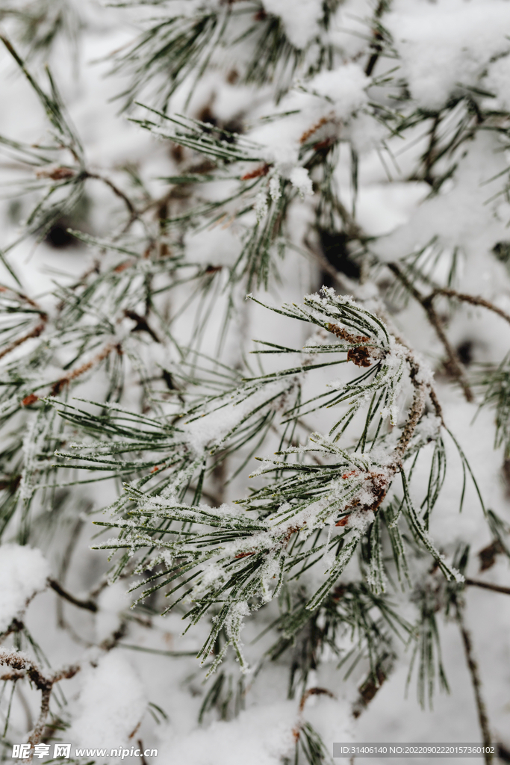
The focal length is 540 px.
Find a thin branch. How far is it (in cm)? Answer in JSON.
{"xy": [437, 327], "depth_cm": 45.4}
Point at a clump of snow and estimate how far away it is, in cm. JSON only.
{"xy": [312, 115], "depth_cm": 38.1}
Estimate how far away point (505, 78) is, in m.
0.377
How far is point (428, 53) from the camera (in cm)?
39.6
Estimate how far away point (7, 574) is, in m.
0.369
